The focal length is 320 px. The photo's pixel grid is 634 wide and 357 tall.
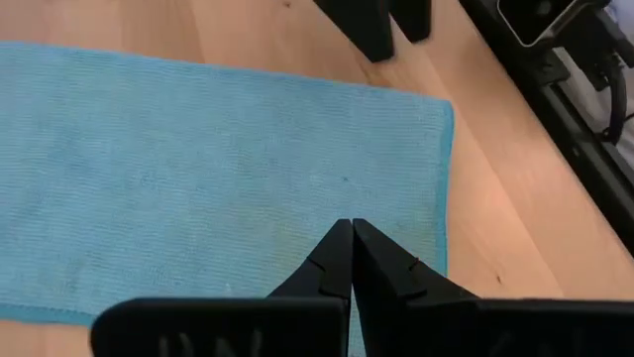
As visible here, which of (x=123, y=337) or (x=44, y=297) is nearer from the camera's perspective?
(x=123, y=337)

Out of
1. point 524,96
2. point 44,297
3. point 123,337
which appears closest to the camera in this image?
point 123,337

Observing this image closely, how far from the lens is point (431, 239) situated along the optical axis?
16.0 centimetres

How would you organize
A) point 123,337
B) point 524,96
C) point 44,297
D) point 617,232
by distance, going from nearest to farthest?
point 123,337 → point 44,297 → point 617,232 → point 524,96

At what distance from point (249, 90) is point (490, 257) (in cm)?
16.1

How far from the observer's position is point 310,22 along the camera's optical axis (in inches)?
8.68

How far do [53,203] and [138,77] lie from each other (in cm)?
8.6

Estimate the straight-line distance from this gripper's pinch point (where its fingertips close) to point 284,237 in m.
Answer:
0.06

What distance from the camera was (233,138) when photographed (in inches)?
7.08

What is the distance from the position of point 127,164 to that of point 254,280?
9.4 centimetres

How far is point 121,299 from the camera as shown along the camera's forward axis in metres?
0.14

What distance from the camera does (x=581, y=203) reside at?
0.17 meters

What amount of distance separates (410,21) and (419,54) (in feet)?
0.11

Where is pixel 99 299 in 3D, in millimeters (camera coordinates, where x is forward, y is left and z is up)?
(143, 99, -53)

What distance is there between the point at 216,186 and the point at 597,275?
195mm

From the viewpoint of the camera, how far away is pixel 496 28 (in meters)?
0.22

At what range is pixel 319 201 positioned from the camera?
0.545 feet

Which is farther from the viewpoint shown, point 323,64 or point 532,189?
point 323,64

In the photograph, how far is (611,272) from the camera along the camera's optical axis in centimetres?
15.5

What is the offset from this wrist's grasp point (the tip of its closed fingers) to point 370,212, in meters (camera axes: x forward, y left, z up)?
(0.055, -0.016, 0.003)

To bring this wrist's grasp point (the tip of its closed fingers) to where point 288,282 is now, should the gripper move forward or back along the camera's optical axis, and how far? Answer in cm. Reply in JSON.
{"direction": "back", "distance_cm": 4.5}

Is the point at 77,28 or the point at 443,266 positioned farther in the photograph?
the point at 77,28

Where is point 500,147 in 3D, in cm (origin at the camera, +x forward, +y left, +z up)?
(18.5, -10.5, 2.0)

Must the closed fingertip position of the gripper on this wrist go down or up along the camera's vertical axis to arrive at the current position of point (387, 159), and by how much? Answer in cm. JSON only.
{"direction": "up", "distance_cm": 3.2}

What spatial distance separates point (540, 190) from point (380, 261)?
14.7 centimetres

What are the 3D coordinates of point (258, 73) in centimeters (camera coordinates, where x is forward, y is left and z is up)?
(19.9, 3.8, 6.7)

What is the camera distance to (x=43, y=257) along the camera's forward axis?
15.0cm
